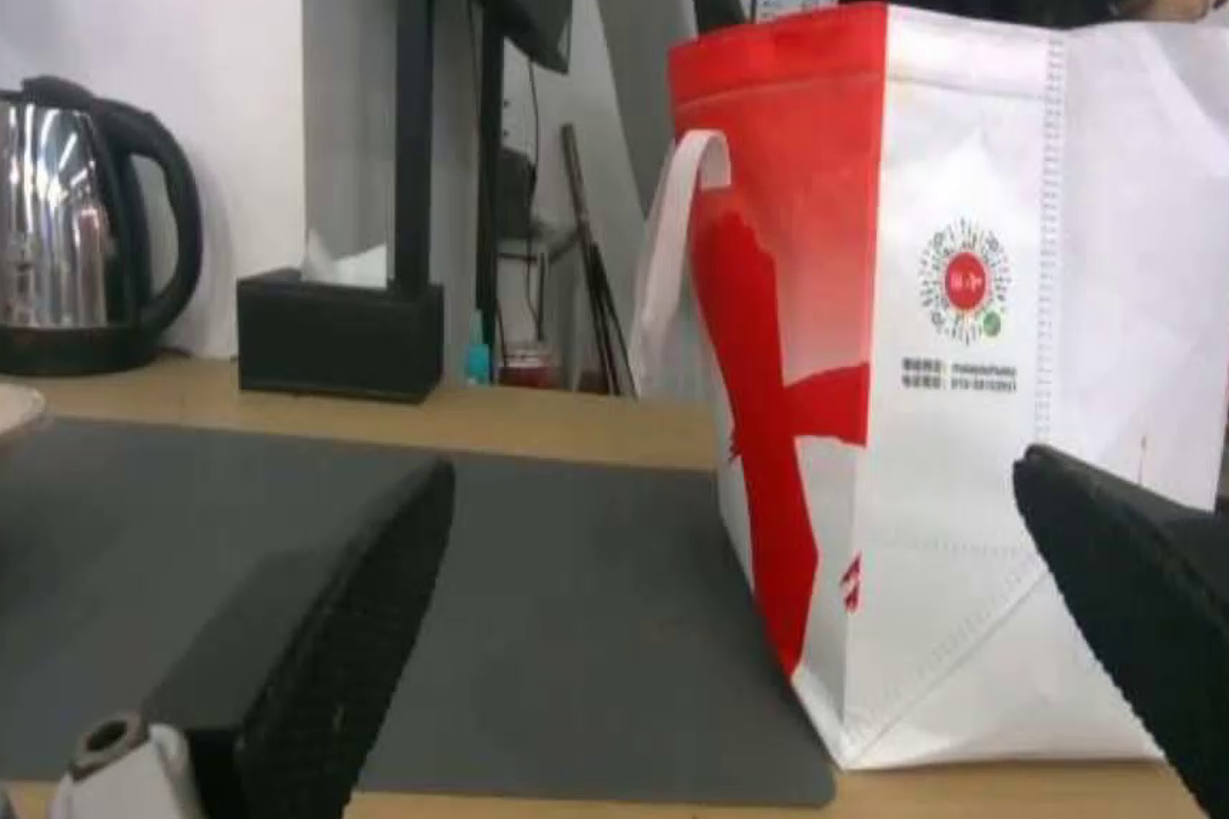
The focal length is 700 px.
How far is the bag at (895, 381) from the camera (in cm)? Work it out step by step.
Real size ≈ 30.2 cm
Opposite edges: (633, 351), (1226, 420)
Size in pixels = √((1226 - 633)² + (420 - 351)²) = 597 px
Depth = focal length · real size / size in pixels = 700 · 30.2 / 597 = 35.4 cm
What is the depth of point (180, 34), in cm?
82.8
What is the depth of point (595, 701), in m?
0.378
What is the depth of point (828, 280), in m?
0.336
